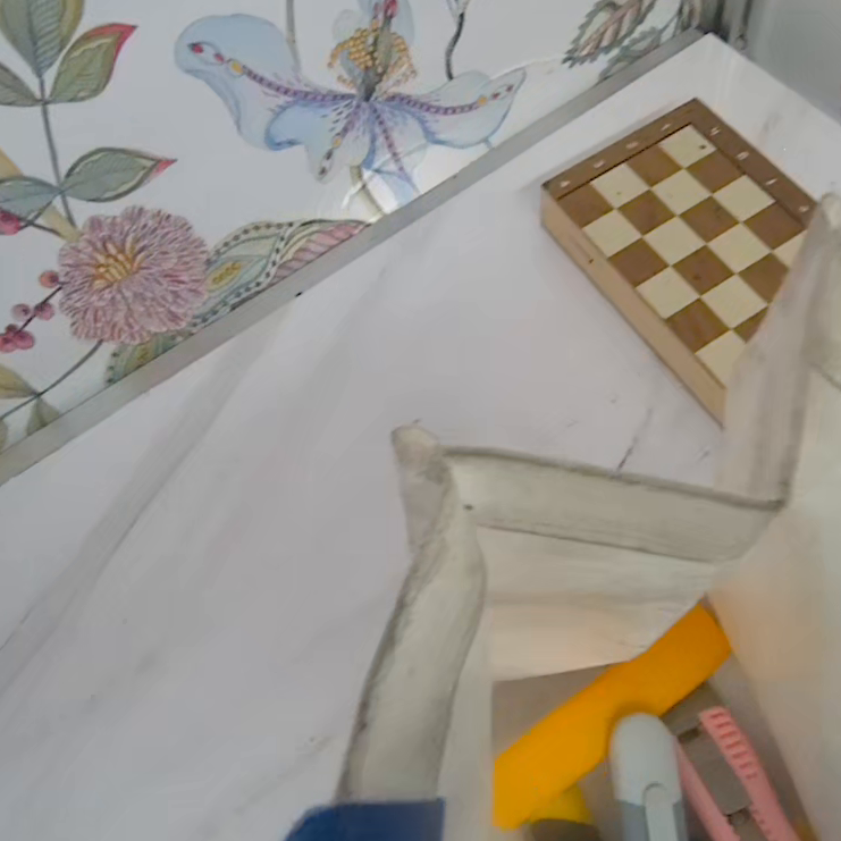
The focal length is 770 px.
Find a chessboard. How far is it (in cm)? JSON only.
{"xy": [680, 217], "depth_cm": 44.0}
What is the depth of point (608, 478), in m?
0.149
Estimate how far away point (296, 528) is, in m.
0.410
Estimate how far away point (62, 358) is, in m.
0.453
